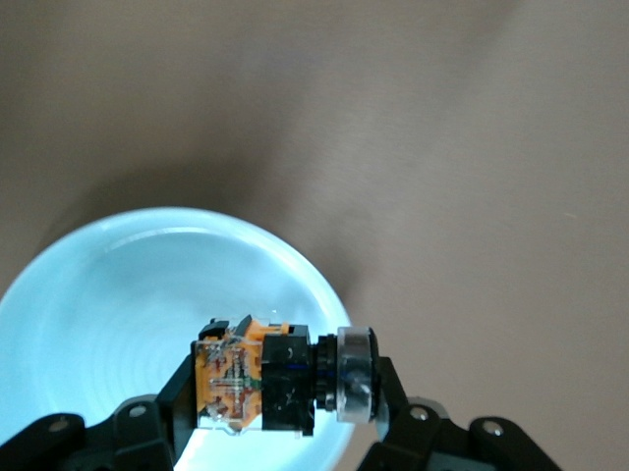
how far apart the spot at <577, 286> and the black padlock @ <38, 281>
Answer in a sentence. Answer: I can't tell, because I don't see any black padlock.
